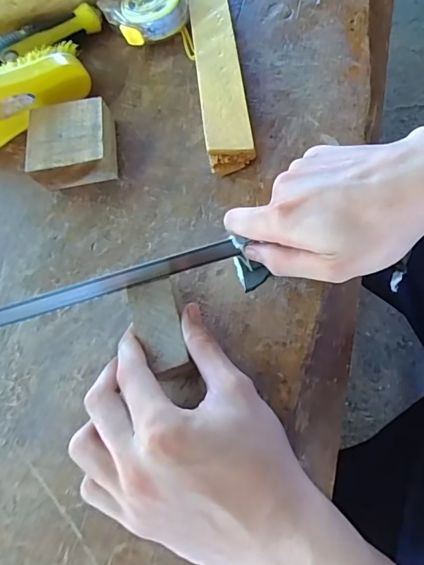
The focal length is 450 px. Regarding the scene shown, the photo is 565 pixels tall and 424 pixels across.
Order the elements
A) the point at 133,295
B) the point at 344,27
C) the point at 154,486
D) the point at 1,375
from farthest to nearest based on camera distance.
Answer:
1. the point at 344,27
2. the point at 1,375
3. the point at 133,295
4. the point at 154,486

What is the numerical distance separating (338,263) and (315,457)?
141mm

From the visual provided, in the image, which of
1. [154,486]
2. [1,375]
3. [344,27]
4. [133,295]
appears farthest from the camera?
[344,27]

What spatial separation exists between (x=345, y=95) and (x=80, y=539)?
0.364 meters

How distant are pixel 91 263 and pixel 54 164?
8.0 cm

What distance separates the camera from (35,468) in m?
0.321

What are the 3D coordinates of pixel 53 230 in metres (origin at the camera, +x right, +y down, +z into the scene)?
(-0.120, -0.043, 0.365)

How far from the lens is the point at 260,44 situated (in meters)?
0.386

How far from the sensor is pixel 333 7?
1.264 ft

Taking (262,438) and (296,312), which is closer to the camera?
(262,438)

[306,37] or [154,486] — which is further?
[306,37]

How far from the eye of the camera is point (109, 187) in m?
0.369

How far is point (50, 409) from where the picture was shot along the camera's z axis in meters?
0.331

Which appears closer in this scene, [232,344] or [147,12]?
[232,344]

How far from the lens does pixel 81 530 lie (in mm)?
308

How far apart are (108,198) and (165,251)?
0.222 feet

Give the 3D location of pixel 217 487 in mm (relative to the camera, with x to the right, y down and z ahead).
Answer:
(5, 98, 246)

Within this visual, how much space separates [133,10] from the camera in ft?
1.238

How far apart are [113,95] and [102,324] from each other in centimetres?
20.4

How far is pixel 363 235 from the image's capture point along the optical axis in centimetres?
24.4

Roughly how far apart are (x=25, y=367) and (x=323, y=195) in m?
0.233

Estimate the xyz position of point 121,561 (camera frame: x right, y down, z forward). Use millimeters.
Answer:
(-48, 154, 299)

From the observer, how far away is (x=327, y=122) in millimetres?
354
